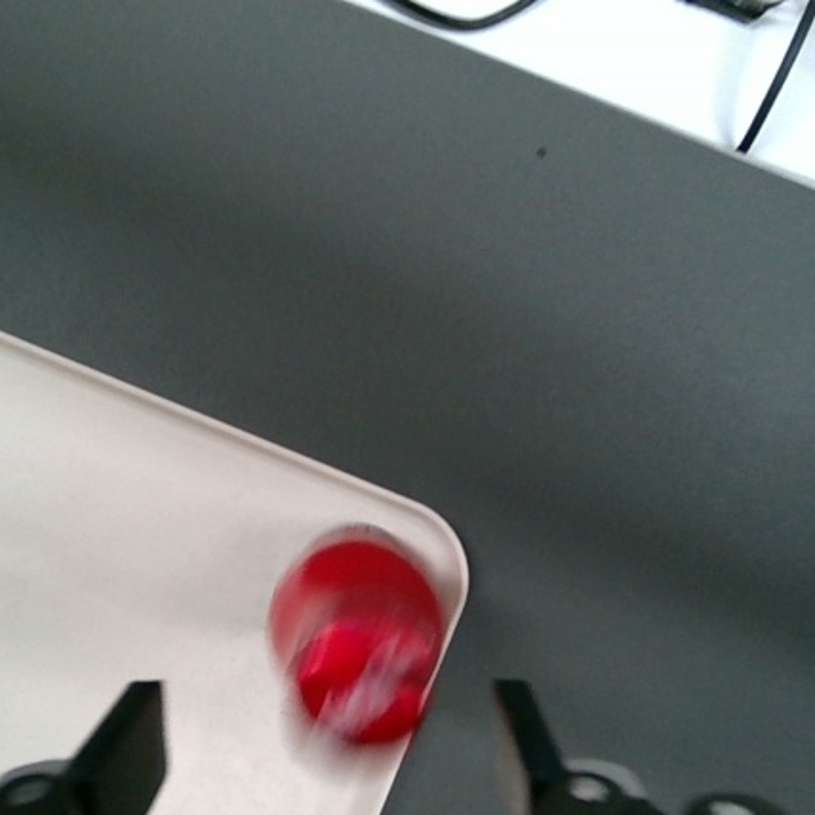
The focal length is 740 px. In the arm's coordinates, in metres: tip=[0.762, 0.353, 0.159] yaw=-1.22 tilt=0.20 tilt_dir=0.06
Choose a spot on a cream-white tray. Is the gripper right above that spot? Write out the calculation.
Cream-white tray: pixel (33, 497)
Where the gripper would land: (319, 693)
Error right in the picture ≈ -0.125 m
Error up in the picture ≈ 0.049 m
Picture right, in the arm's axes = (cos(yaw), sin(yaw)) = (cos(-1.22), sin(-1.22)) = (0.344, -0.939)
Picture up, in the arm's axes = (-sin(yaw), cos(yaw)) = (0.939, 0.344)
Move = error right × picture right + error up × picture up = -0.125 × (0.344, -0.939) + 0.049 × (0.939, 0.344) = (0.003, 0.134) m
New position = tip + move = (0.762, 0.353) + (0.003, 0.134) = (0.765, 0.487) m
Distance to move = √(0.003² + 0.134²) = 0.134 m
Lined up (within 0.02 m)? 0.134 ≥ 0.02, so no
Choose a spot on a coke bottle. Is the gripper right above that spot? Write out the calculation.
Coke bottle: pixel (358, 638)
Where the gripper would land: (319, 693)
Error right in the picture ≈ 0.010 m
Error up in the picture ≈ 0.012 m
Picture right, in the arm's axes = (cos(yaw), sin(yaw)) = (cos(-1.22), sin(-1.22)) = (0.344, -0.939)
Picture up, in the arm's axes = (-sin(yaw), cos(yaw)) = (0.939, 0.344)
Move = error right × picture right + error up × picture up = 0.010 × (0.344, -0.939) + 0.012 × (0.939, 0.344) = (0.015, -0.005) m
New position = tip + move = (0.762, 0.353) + (0.015, -0.005) = (0.777, 0.348) m
Distance to move = √(0.015² + (-0.005)²) = 0.016 m
Lined up (within 0.02 m)? 0.016 < 0.02, so yes
